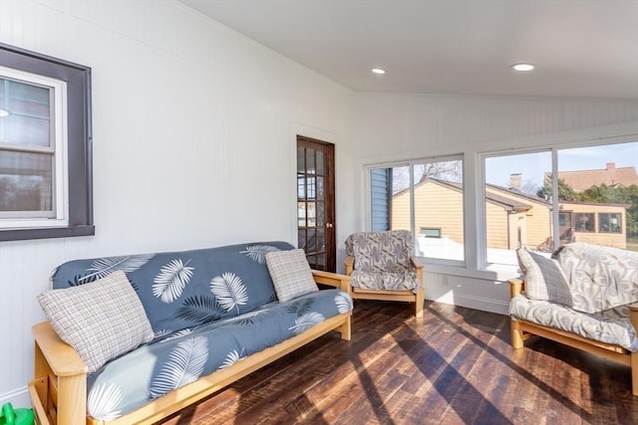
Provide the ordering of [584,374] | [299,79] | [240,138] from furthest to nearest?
[299,79] > [240,138] > [584,374]

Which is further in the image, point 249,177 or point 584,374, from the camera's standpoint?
point 249,177

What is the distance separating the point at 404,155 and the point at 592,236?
2222mm

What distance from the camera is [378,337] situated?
3059mm

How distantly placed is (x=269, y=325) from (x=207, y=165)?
160cm

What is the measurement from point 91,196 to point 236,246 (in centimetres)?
114

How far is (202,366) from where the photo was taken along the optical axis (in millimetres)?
1771

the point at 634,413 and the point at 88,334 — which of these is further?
the point at 634,413

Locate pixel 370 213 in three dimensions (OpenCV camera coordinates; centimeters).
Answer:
(78, 2, 507)

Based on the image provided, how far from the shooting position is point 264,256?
3.01 meters

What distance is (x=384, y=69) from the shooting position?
3531 mm

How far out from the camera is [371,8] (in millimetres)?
2305

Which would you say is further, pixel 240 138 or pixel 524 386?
pixel 240 138

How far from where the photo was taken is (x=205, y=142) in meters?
3.02

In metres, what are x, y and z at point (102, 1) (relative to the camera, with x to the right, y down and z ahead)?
(-1.53, -1.49, 2.37)

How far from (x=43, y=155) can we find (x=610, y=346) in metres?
3.89

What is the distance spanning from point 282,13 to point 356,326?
2.92 metres

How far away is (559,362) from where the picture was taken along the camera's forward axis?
252 cm

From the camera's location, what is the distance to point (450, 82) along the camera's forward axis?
345 centimetres

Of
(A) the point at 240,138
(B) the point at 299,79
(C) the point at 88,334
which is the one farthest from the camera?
(B) the point at 299,79

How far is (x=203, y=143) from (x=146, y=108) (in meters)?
0.54

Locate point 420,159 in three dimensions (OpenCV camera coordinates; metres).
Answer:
(1.35, -0.70, 4.46)

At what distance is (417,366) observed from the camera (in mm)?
2490
